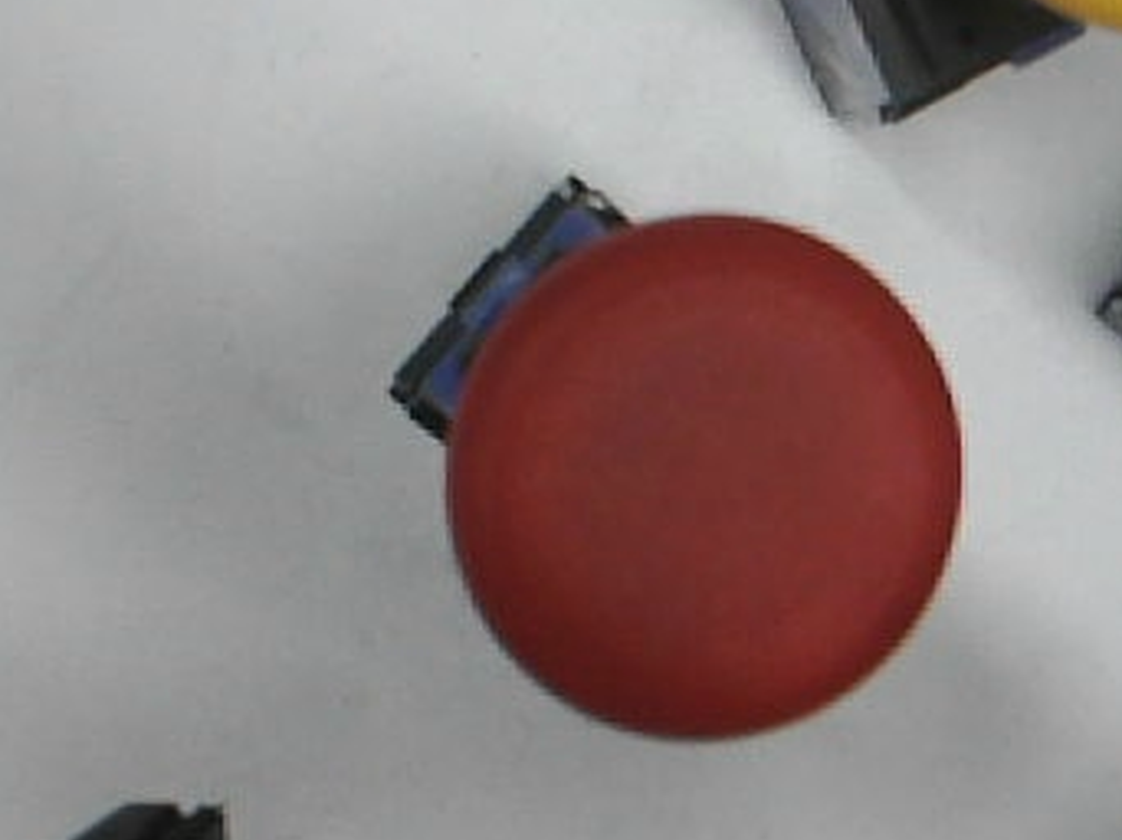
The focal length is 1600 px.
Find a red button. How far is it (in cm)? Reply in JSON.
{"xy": [706, 431], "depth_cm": 11.5}
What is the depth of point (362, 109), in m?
0.179
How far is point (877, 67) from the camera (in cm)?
16.4
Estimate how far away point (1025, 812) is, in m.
0.208
